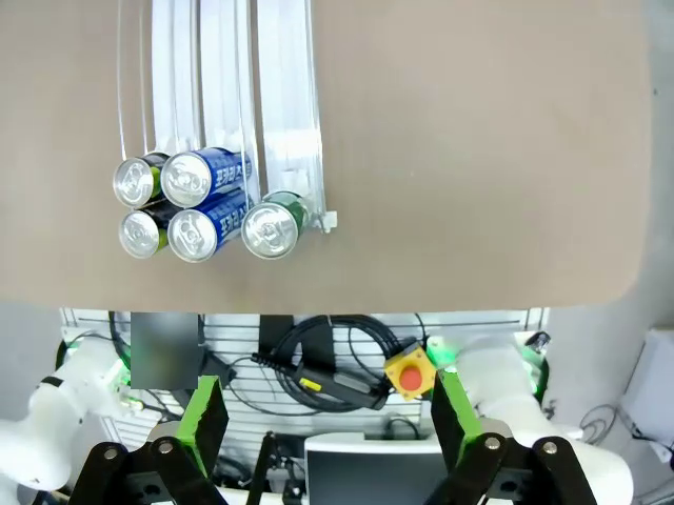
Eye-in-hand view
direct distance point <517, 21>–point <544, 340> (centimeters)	55.5
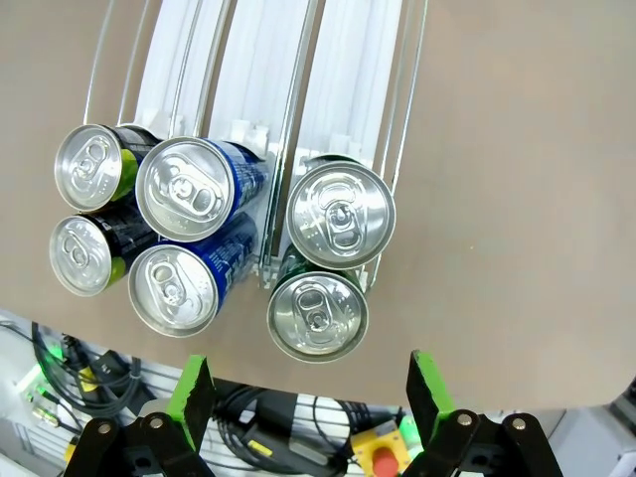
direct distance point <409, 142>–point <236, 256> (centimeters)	17.7
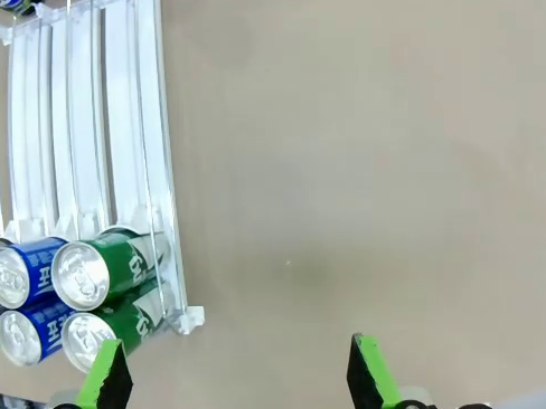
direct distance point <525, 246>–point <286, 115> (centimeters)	28.2
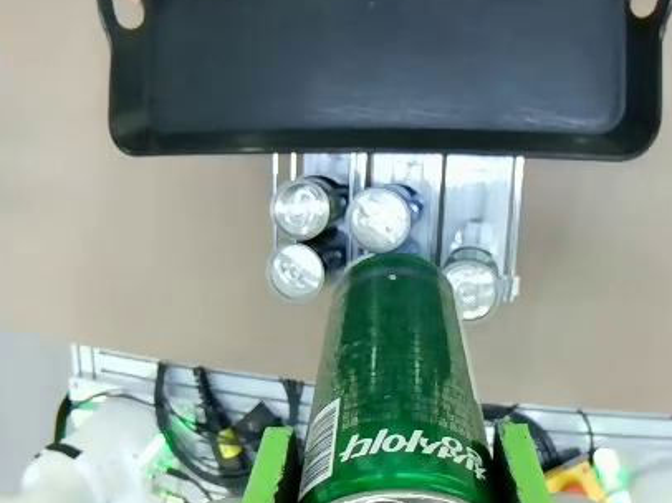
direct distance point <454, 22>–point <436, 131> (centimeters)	7.8
